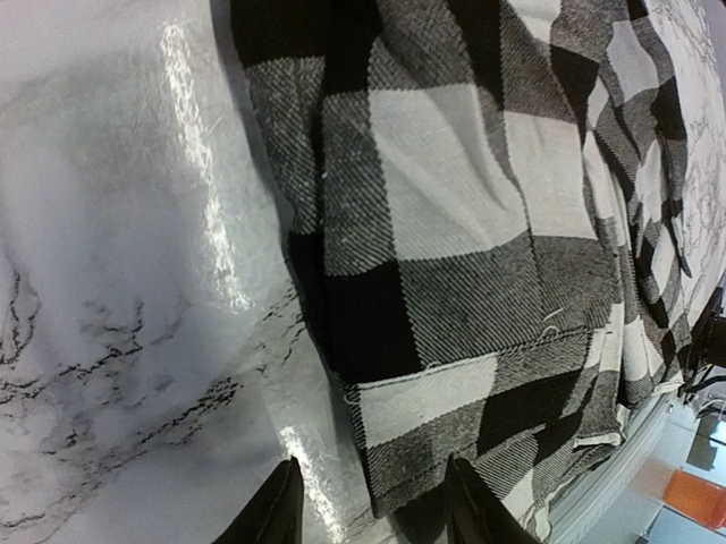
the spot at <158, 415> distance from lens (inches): 3
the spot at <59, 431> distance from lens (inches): 3
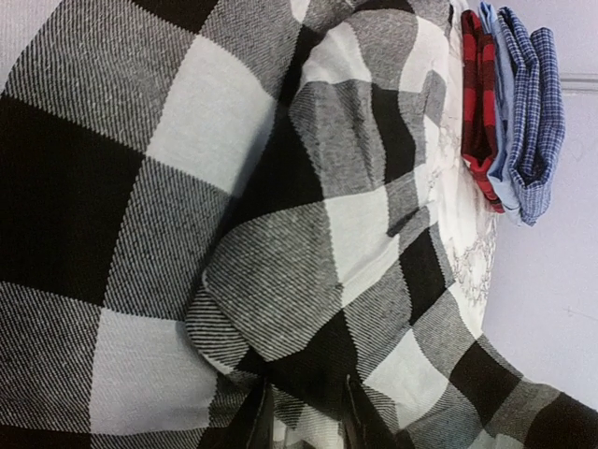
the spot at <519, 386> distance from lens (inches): 5
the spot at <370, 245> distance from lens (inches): 4
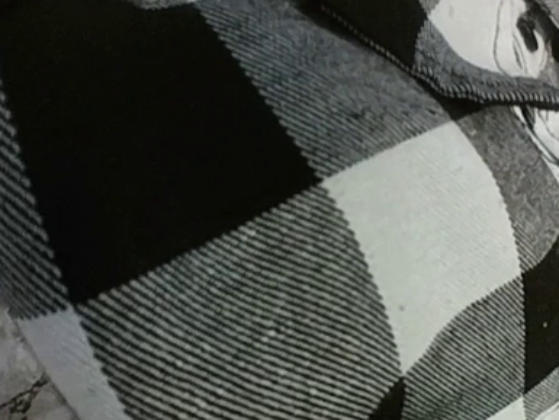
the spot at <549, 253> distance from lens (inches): 4
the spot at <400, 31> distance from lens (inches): 4
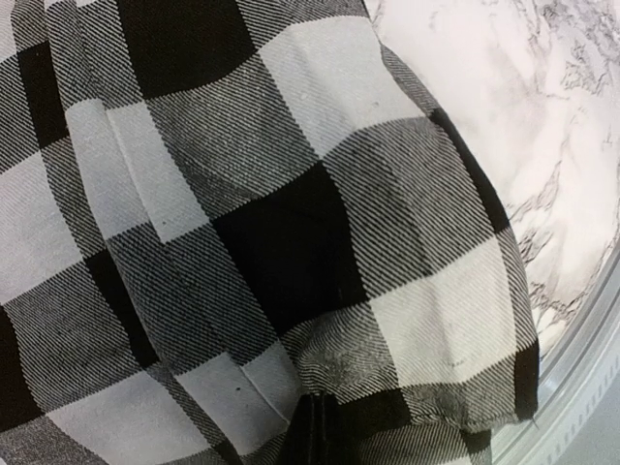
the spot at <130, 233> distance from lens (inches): 3
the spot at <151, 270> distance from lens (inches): 3
